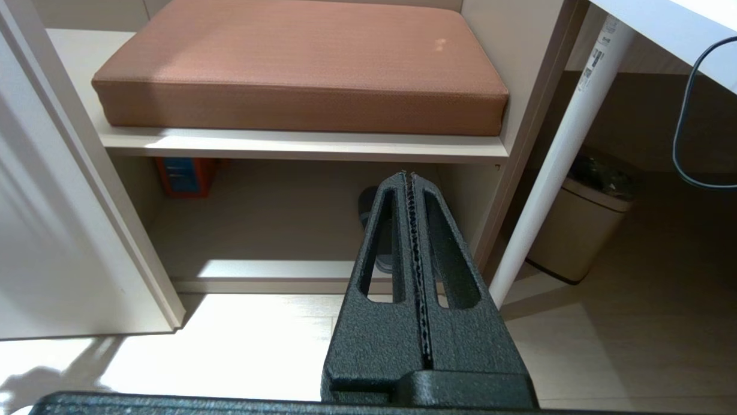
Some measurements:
Does the brown cushion @ (301, 62) lie beyond 400mm of the camera? Write 1 for yes and 0 for no.
1
What's the depth to the spot at (616, 127)?
1238mm.
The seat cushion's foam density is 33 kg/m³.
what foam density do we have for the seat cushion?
The seat cushion's foam density is 33 kg/m³.
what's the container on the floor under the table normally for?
It's normally used for holding trash.
Please tell me whether the spot at (209, 328) or the spot at (304, 45) is farther from the camera.
The spot at (209, 328).
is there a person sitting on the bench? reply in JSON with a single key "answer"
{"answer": "no"}
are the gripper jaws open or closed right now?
The gripper jaws are closed.
